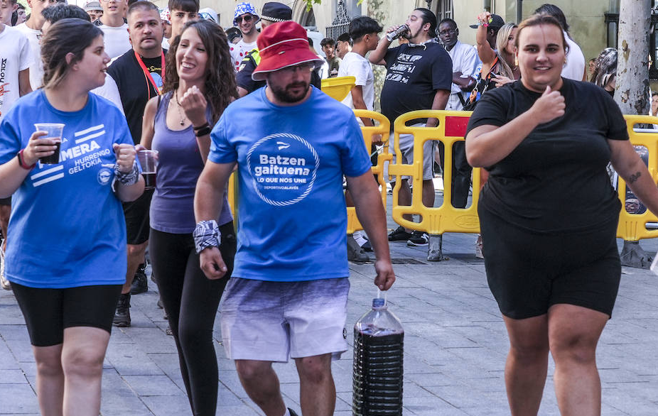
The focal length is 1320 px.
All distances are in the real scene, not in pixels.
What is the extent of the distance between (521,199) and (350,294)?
442 centimetres

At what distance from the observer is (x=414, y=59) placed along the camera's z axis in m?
12.4

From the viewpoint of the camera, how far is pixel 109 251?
468cm

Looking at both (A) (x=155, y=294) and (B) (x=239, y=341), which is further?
(A) (x=155, y=294)

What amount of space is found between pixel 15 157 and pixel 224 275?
0.99 m

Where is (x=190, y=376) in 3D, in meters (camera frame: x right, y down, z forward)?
(-0.56, 0.68, 5.27)

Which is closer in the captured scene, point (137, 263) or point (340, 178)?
point (340, 178)

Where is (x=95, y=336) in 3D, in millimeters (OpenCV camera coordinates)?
(-814, 447, 4578)

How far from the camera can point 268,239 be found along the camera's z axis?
4753mm

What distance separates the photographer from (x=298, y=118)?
15.6 ft

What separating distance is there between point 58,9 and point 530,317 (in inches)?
113

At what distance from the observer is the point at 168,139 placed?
221 inches

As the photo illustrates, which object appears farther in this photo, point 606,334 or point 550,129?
point 606,334

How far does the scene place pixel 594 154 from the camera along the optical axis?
16.3ft

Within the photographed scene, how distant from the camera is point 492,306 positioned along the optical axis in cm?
912

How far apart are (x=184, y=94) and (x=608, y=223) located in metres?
1.75

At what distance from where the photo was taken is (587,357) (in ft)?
16.2

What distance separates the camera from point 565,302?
495cm

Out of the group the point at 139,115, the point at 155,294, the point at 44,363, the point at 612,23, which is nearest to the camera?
the point at 44,363

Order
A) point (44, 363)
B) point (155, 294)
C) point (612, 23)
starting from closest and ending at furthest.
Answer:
point (44, 363)
point (155, 294)
point (612, 23)

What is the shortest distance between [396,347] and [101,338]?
108 cm

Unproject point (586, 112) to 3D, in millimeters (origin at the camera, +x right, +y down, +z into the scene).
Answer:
(973, -361, 5015)

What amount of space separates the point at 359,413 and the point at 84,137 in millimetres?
1440
